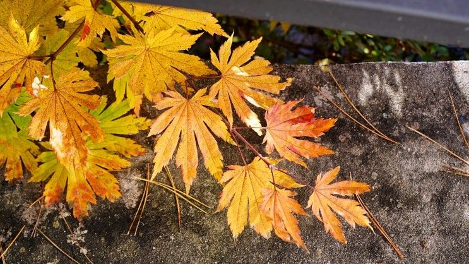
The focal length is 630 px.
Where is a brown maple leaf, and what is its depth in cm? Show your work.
Pixel: (338, 203)
Edges: (324, 174), (346, 242)
Span in pixels = √((346 − 324)² + (242 − 174)²) = 71 px
Real span ≈ 6.6 cm
Depth = focal length × real span ÷ span in pixels = 630 × 6.6 ÷ 71 = 58.6 cm
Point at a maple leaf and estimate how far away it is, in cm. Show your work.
Pixel: (154, 61)
Edges: (110, 65), (199, 59)
Span in pixels = √((199 − 110)² + (65 − 59)²) = 89 px
Real span ≈ 7.4 cm
Depth = focal length × real span ÷ span in pixels = 630 × 7.4 ÷ 89 = 52.4 cm
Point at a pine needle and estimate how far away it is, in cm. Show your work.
Pixel: (352, 117)
Edges: (314, 87), (399, 143)
Span in pixels = √((399 − 314)² + (143 − 87)²) = 102 px
Real span ≈ 10.5 cm
Depth = focal length × real span ÷ span in pixels = 630 × 10.5 ÷ 102 = 64.9 cm
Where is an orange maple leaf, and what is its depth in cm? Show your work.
Pixel: (187, 131)
Edges: (180, 94), (187, 191)
Span in pixels = √((187 − 180)² + (191 − 94)²) = 97 px
Real span ≈ 8.4 cm
Depth = focal length × real span ÷ span in pixels = 630 × 8.4 ÷ 97 = 54.6 cm
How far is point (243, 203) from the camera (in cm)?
56.8
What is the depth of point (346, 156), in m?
0.638
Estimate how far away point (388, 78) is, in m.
0.659
